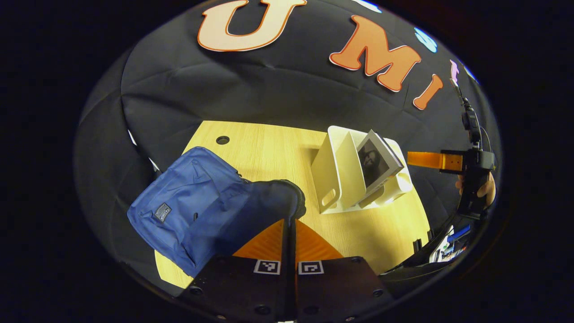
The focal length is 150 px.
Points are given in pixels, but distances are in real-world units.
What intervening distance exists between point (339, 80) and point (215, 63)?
1.490ft

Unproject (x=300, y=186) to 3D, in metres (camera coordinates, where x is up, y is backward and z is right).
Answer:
(-0.091, -0.486, 0.050)

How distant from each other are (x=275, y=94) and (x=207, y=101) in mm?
282

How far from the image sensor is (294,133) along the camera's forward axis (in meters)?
0.672

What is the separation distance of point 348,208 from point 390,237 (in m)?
0.265

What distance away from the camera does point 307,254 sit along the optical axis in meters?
0.081

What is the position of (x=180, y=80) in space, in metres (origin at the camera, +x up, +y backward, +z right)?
(0.349, -0.336, -0.391)

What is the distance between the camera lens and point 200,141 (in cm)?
53.0

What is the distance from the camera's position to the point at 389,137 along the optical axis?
0.759 m

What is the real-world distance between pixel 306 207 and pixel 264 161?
9.53 inches

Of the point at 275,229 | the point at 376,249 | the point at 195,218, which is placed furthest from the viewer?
the point at 376,249

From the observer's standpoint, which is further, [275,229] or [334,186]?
[334,186]

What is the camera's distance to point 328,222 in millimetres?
408

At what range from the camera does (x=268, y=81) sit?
436mm

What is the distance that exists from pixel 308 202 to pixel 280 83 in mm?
481

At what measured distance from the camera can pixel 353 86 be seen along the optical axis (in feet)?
1.470

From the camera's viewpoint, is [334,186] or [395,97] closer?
[334,186]

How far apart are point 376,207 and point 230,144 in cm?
66.8

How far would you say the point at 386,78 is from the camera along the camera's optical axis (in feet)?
1.221

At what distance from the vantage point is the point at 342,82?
43.3 cm

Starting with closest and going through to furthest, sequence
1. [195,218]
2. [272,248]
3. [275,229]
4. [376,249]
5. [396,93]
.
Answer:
[272,248]
[275,229]
[195,218]
[376,249]
[396,93]

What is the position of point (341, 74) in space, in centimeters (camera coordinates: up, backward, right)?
(36.9, -39.8, 20.5)

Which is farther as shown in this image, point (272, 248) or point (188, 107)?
point (188, 107)
